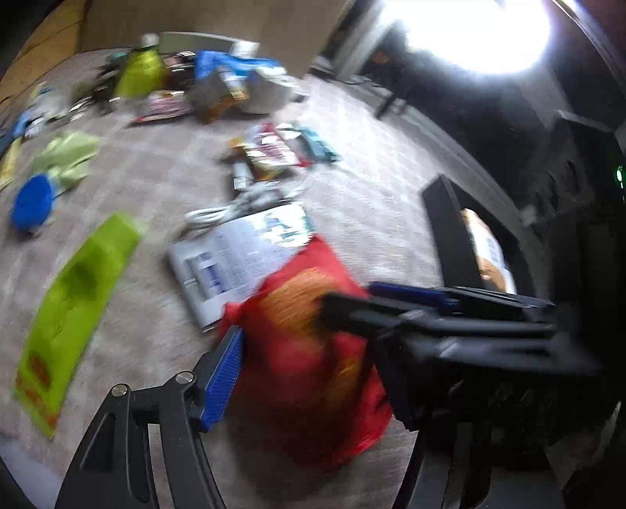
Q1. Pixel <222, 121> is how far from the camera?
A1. ~19.8 cm

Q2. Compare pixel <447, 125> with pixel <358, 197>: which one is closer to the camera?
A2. pixel <358, 197>

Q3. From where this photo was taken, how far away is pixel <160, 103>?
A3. ~16.3 cm

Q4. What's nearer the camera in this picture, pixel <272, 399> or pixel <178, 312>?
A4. pixel <272, 399>

